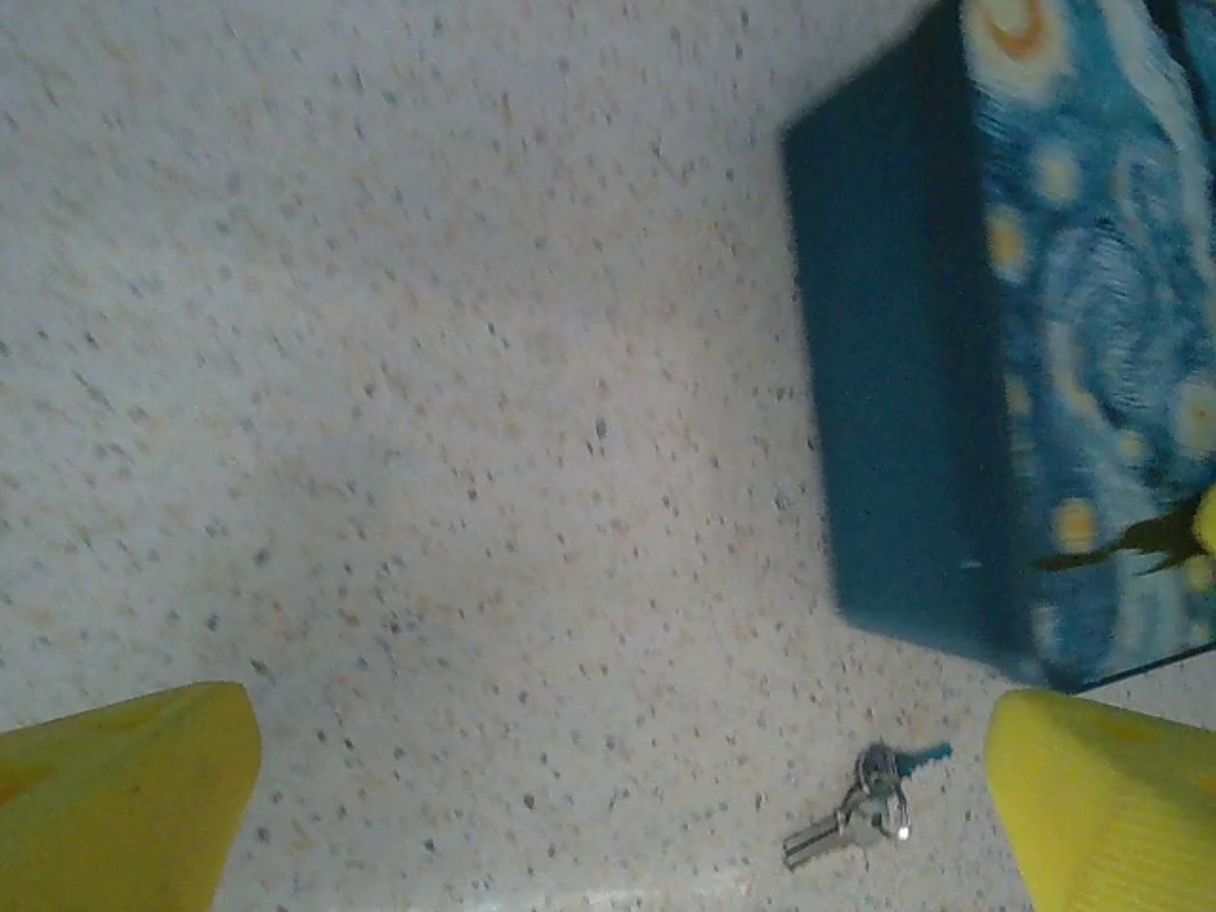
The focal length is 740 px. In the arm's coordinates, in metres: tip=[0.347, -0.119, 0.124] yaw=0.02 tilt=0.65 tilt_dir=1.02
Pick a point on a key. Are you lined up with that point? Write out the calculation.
Key: pixel (850, 823)
Spot straight below the gripper: (458, 607)
Error right in the image ≈ 0.128 m
Error up in the image ≈ -0.076 m
Image right, in the arm's axes = (cos(yaw), sin(yaw)) = (cos(0.02), sin(0.02)) = (1.000, 0.020)
Image up, in the arm's axes = (-sin(yaw), cos(yaw)) = (-0.020, 1.000)
Move = error right × image right + error up × image up = 0.128 × (1.000, 0.020) + (-0.076) × (-0.020, 1.000) = (0.130, -0.073) m
Goal = tip + move = (0.347, -0.119) + (0.130, -0.073) = (0.477, -0.192) m
Distance to move = √(0.130² + (-0.073)²) = 0.149 m
Lined up (within 0.02 m)? 0.149 ≥ 0.02, so no
